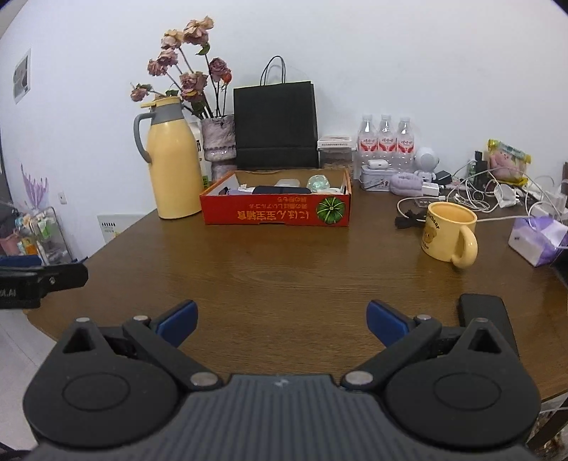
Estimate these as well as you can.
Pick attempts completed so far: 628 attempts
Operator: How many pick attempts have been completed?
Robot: 628 attempts have been completed so far.
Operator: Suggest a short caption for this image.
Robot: Robot gripper above a cluttered wooden table
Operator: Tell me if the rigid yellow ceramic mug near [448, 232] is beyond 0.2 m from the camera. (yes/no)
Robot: Yes
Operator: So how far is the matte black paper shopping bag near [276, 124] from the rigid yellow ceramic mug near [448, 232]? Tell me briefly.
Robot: 0.574 m
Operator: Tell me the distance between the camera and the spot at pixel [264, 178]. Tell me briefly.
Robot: 0.748 m from the camera.
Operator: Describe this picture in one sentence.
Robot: A black two-fingered gripper reaches over a brown wooden table that holds a yellow jug, a vase of dried-looking flowers, a red-fronted box, a black paper bag, water bottles, a yellow mug and a tangle of cables.
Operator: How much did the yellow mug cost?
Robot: The photo can't show that.
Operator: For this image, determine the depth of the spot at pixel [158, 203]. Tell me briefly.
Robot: Close to 0.635 m.
